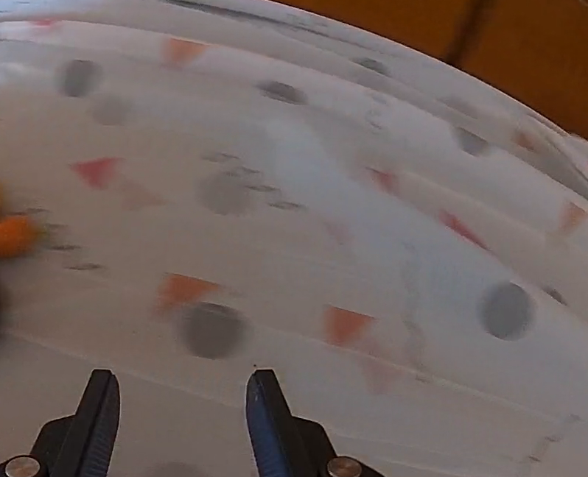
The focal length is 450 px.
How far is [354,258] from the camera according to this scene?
25.8 cm

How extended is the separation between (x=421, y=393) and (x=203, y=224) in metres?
0.149

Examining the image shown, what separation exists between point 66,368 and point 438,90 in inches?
13.95

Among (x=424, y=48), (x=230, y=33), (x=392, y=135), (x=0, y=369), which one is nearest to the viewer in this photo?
(x=0, y=369)

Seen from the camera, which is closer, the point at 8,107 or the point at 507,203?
the point at 8,107

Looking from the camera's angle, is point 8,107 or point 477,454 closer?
point 477,454

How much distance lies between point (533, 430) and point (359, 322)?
4.98 inches

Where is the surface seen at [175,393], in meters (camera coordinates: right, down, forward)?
(-0.051, 0.069, 0.188)

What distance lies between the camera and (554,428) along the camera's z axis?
0.222 m

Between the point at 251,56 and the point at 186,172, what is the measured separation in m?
0.094

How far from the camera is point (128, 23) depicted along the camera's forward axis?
322 millimetres

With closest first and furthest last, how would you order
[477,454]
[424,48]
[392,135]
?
1. [477,454]
2. [392,135]
3. [424,48]

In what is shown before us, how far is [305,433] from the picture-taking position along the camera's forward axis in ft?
0.297

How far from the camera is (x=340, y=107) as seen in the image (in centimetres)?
29.5

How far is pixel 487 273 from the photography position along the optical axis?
0.774 ft

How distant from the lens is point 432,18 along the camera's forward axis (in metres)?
0.351

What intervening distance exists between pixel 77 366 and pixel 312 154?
0.582ft

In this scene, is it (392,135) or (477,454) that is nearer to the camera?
(477,454)

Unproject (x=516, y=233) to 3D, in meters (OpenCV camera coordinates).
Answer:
(0.162, -0.005, 0.298)

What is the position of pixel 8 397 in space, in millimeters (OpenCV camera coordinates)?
(-124, 71, 163)

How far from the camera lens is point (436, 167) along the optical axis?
296mm

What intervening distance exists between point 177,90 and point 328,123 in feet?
0.334

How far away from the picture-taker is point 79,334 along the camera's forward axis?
191 mm
